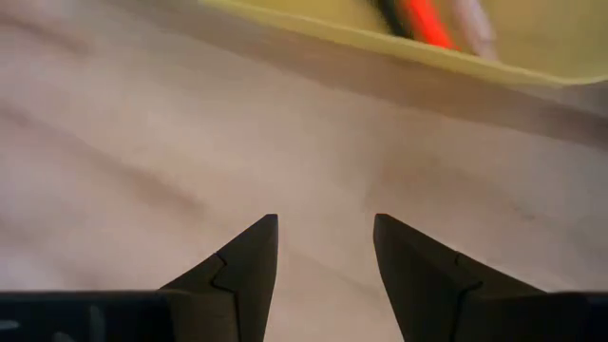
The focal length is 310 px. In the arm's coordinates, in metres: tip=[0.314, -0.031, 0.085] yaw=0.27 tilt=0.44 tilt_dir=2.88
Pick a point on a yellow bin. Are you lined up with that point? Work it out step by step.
Yellow bin: at (552, 31)
Where the gripper would land: (375, 182)
Error right in the image ≈ 0.085 m
Error up in the image ≈ 0.083 m
Image right, in the arm's axes = (cos(yaw), sin(yaw)) = (cos(0.27), sin(0.27)) = (0.964, 0.267)
Image up, in the arm's axes = (-sin(yaw), cos(yaw)) = (-0.267, 0.964)
Move = error right × image right + error up × image up = 0.085 × (0.964, 0.267) + 0.083 × (-0.267, 0.964) = (0.060, 0.103) m
Goal = tip + move = (0.314, -0.031) + (0.060, 0.103) = (0.374, 0.072) m
Distance to move = √(0.060² + 0.103²) = 0.119 m
Lined up (within 0.02 m)? 0.119 ≥ 0.02, so no
